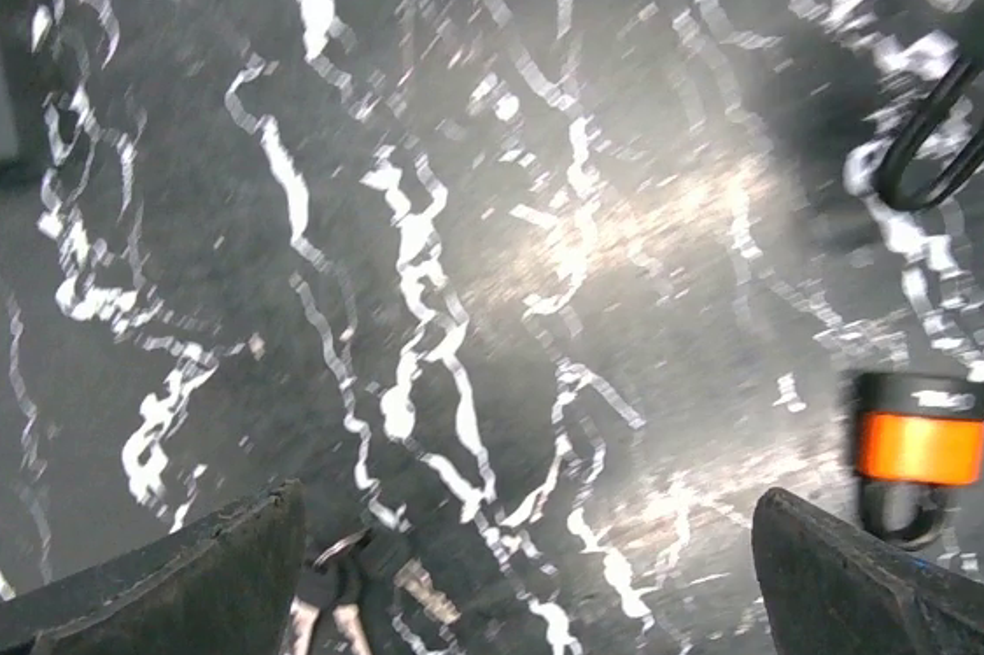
1. Would moving the padlock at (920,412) a bit to the right, as the camera sees it, bring it sideways closer to the key at (347,606)?
No
2. If x increases rightward in the image, is the image x of the padlock minus the image x of the key at (347,606) negative or positive?
Positive
